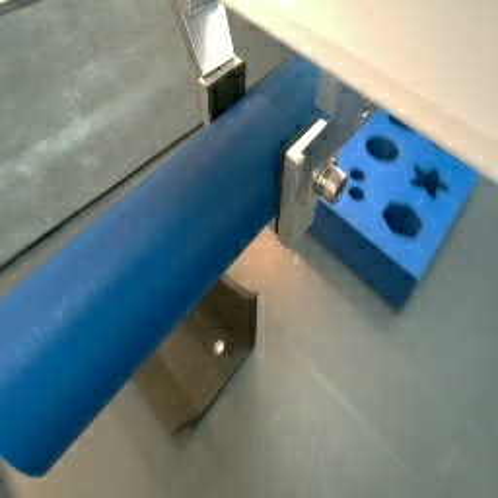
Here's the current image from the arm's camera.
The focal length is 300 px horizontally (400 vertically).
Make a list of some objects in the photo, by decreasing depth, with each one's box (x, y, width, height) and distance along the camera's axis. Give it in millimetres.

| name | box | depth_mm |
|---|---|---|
| blue block with holes | [309, 111, 170, 198] | 359 |
| dark brown bracket | [136, 278, 121, 154] | 303 |

